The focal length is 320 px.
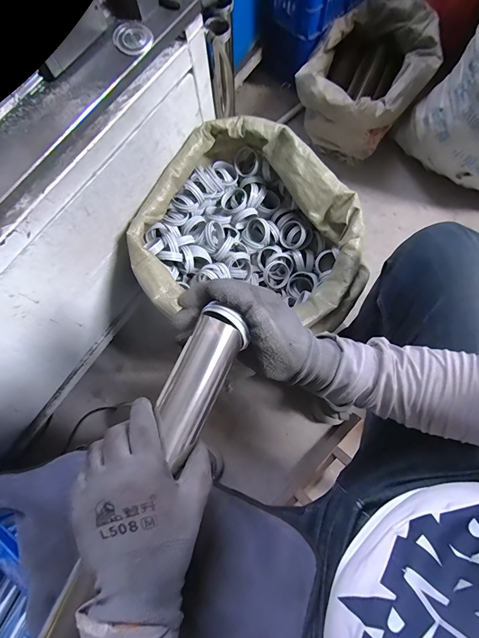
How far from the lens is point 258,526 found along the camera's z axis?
0.388 m

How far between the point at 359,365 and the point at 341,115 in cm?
80.0

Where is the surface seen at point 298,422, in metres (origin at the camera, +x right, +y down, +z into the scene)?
(0.147, 0.261, 0.815)

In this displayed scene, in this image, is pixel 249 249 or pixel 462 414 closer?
pixel 462 414

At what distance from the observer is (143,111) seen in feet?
1.621

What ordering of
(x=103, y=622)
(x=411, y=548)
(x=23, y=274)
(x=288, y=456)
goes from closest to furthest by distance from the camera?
(x=103, y=622) < (x=411, y=548) < (x=23, y=274) < (x=288, y=456)

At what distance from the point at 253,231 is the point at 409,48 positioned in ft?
2.441

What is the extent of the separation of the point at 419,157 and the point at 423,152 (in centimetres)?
2.2

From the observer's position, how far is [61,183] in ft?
1.480

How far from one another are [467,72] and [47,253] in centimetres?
95.2

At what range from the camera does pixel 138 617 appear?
0.224 metres

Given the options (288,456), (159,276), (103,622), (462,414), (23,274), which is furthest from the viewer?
(288,456)

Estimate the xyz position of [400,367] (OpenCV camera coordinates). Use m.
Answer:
(0.167, 0.050, 0.337)

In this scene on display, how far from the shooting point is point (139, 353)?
0.894 metres

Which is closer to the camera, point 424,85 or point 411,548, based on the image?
point 411,548

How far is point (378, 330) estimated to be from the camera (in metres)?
0.536

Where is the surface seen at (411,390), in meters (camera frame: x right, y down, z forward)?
(0.177, 0.073, 0.333)

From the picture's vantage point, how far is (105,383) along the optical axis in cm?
84.5

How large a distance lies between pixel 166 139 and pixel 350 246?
37.9 centimetres

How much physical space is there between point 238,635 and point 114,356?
2.225 ft

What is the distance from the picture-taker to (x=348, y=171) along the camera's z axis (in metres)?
1.009

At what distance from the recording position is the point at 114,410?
2.760 feet

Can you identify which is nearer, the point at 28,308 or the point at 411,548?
the point at 411,548
